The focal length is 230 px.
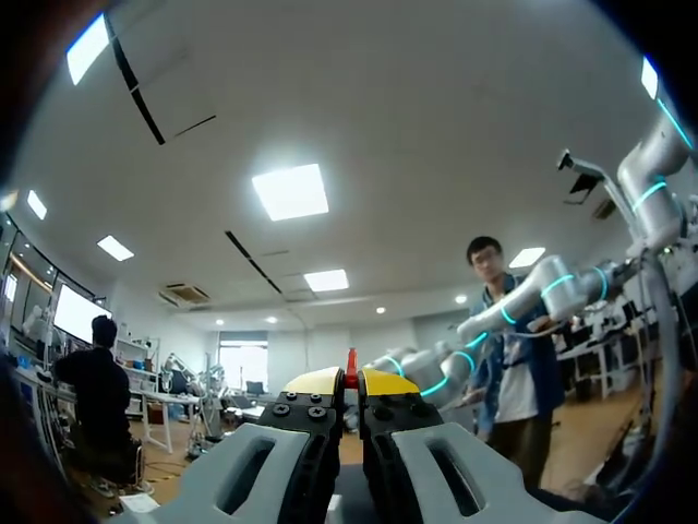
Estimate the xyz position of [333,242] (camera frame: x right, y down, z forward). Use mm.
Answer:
(-248, -320, 2710)

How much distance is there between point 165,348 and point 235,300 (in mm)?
2310

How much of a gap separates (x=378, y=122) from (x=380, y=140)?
157 mm

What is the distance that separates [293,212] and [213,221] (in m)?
0.907

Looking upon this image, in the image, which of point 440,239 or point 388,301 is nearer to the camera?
point 440,239

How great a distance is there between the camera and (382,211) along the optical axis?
2306mm

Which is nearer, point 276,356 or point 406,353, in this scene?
point 406,353

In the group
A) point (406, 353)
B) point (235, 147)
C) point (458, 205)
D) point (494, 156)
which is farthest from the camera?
point (458, 205)

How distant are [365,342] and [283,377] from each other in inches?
85.21

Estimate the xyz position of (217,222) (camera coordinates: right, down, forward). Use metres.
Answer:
(-1.438, -0.504, 2.093)

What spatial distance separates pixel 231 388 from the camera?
4848 mm

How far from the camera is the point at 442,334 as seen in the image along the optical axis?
509.0cm

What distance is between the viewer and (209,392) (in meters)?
2.191

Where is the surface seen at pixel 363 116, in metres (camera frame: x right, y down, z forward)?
(0.067, -1.080, 1.365)

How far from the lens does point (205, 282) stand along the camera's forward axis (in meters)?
3.144

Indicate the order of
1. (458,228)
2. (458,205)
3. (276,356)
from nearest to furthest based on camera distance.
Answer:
(458,205) < (458,228) < (276,356)

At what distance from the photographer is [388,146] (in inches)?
63.80

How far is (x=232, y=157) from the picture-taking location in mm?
1486

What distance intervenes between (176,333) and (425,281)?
5.615 m

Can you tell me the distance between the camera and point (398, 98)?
1.239 m

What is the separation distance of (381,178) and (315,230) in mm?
938

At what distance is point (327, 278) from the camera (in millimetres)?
3424
